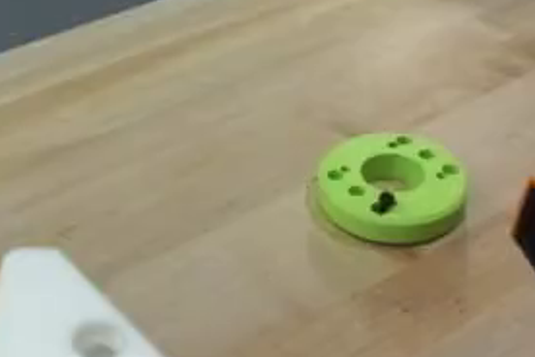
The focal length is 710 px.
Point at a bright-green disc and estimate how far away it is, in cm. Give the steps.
Location: (392, 177)
Endpoints: (316, 189), (466, 189)
Size in pixels = 466 - 316 = 150 px
Physical size ≈ 8.6 cm
Distance = focal length × physical size / size in pixels = 710 × 8.6 / 150 = 40.7 cm
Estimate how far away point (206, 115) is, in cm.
53.5
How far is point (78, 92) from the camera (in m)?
0.58
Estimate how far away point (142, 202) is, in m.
0.46
